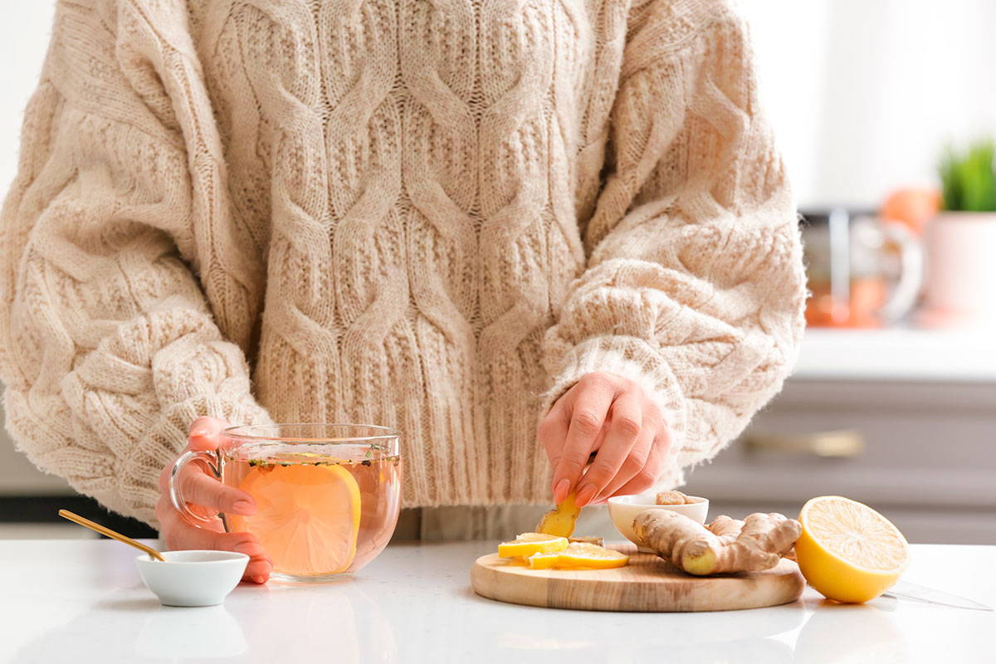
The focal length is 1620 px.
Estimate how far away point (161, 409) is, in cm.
112.5
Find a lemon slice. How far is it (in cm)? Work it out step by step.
Pixel: (305, 517)
Opposite edges: (250, 472), (353, 557)
Apparent span = √((353 - 250)² + (557 - 472)²) = 134 px
Real span ≈ 7.9 cm
Depth = focal length × real span / apparent span = 1620 × 7.9 / 134 = 95.5 cm
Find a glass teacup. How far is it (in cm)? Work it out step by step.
Pixel: (309, 494)
Opposite edges: (173, 470), (398, 508)
Apparent span = √((398 - 173)² + (508 - 470)²) = 228 px
Real span ≈ 13.6 cm
Depth = focal length × real span / apparent span = 1620 × 13.6 / 228 = 96.6 cm
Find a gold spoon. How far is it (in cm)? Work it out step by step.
Pixel: (110, 534)
Opposite edges: (59, 510), (165, 559)
Apparent span = √((165 - 59)² + (559 - 510)²) = 117 px
Real span ≈ 6.9 cm
Depth = focal length × real span / apparent span = 1620 × 6.9 / 117 = 95.5 cm
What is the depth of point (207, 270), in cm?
124.8
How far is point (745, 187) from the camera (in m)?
1.254
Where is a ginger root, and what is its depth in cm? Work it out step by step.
Pixel: (718, 539)
Opposite edges: (637, 535), (793, 544)
Apparent span = √((793 - 637)² + (544 - 535)²) = 156 px
Real span ≈ 9.3 cm
Depth = focal length × real span / apparent span = 1620 × 9.3 / 156 = 96.6 cm
